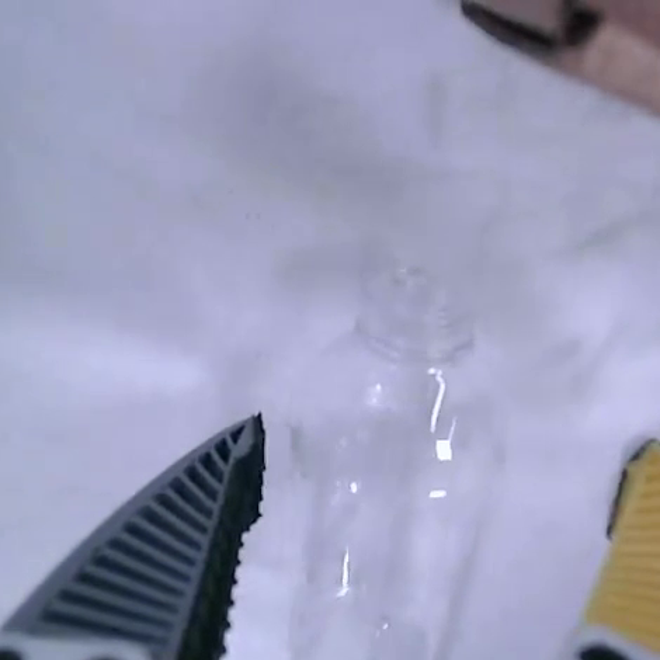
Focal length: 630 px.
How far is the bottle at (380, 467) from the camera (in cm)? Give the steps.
True size ≈ 4.8 cm
Edge pixels: (298, 467), (498, 468)
Size in the image = √((498 − 298)² + (468 − 467)²) = 200 px
Depth = focal length × true size / size in the image = 630 × 4.8 / 200 = 15.1 cm
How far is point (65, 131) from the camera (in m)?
0.115
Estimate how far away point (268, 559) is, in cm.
17.1
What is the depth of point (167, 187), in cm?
12.0
